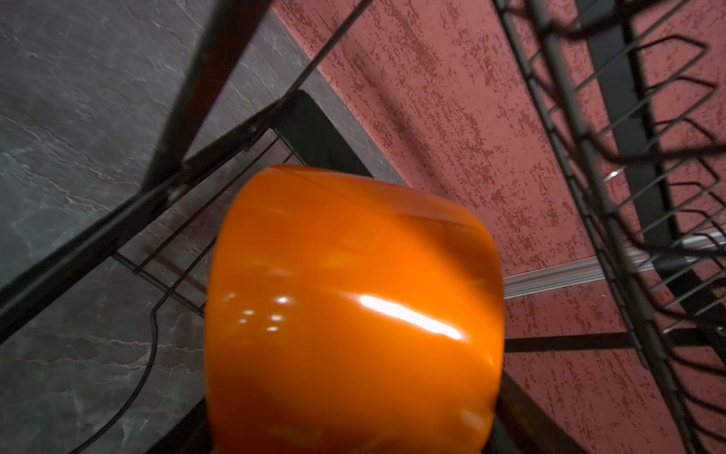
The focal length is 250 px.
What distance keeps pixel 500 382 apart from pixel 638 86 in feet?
0.589

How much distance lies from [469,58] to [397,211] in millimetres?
369

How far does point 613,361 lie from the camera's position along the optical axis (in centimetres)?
43.5

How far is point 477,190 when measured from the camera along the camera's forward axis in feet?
1.564

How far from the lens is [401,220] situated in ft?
0.229

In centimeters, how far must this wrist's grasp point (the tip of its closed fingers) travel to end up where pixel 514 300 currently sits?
64.6

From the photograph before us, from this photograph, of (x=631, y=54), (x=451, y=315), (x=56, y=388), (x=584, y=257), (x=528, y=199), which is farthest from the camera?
(x=584, y=257)

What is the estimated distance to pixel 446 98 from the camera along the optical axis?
1.265 feet

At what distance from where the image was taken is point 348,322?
58 millimetres

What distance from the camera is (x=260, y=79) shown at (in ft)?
0.906

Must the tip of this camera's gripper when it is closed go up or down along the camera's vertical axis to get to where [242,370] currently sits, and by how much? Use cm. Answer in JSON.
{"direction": "up", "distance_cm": 1.9}

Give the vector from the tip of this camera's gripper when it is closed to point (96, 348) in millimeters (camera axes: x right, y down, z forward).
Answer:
(-127, 8, 31)

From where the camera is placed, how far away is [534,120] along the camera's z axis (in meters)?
0.378

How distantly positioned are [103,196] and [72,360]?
0.080 metres

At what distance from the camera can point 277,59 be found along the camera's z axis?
12.22 inches

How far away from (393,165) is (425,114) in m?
0.103

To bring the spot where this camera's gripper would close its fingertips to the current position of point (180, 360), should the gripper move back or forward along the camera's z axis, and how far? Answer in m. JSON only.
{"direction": "forward", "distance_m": 0.052}

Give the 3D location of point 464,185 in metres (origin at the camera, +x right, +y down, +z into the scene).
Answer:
(0.198, -0.062, 0.475)

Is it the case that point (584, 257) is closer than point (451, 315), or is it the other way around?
point (451, 315)

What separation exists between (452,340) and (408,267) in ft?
0.062

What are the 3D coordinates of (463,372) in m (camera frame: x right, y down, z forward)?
(0.025, 0.034, 0.061)

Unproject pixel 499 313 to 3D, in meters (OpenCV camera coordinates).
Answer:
(0.036, 0.022, 0.066)

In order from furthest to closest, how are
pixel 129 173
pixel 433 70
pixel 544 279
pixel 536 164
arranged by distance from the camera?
pixel 544 279 > pixel 536 164 > pixel 433 70 > pixel 129 173

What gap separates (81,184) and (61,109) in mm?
44

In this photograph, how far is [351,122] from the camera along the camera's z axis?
1.287 feet

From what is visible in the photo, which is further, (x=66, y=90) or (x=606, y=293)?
(x=606, y=293)

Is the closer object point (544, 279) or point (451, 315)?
point (451, 315)
